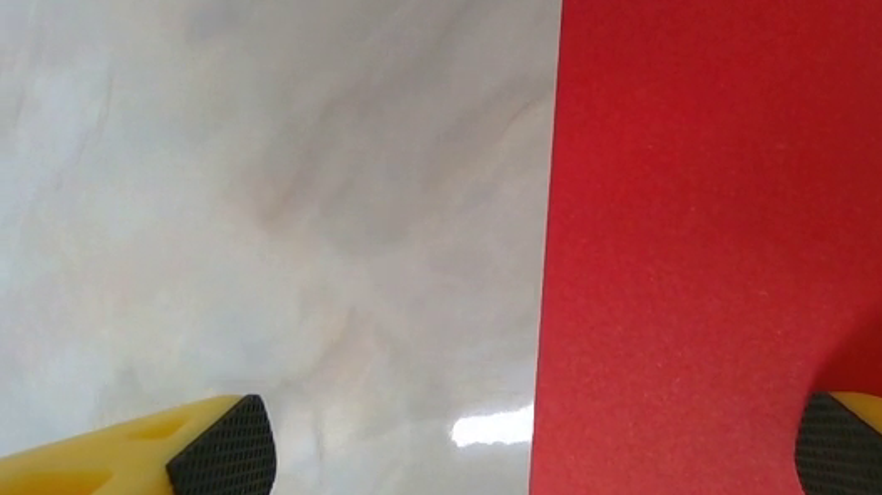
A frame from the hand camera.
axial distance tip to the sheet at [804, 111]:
0.6cm
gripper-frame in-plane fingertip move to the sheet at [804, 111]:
Right 3.2cm, up 4.5cm
